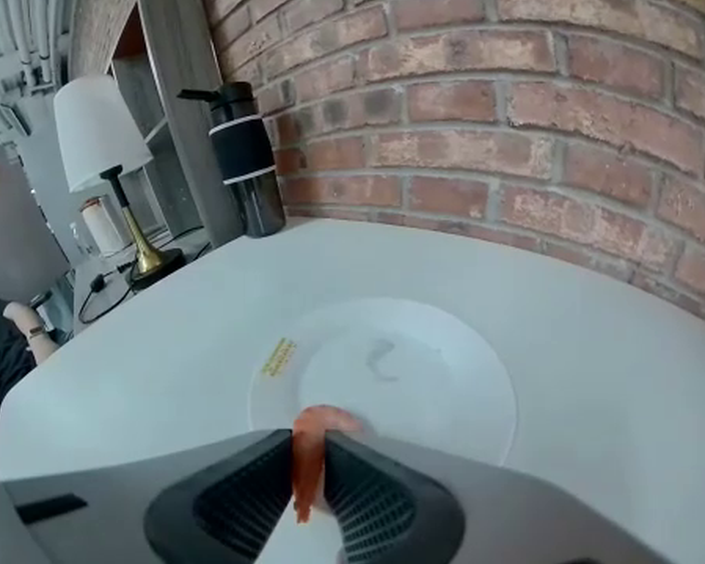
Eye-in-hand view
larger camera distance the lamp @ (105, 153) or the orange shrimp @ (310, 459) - The lamp.
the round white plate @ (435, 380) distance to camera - 133mm.
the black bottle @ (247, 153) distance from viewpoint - 317mm.
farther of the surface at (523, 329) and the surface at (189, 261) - The surface at (189, 261).
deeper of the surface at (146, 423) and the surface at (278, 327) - The surface at (278, 327).
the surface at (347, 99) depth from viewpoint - 308mm.
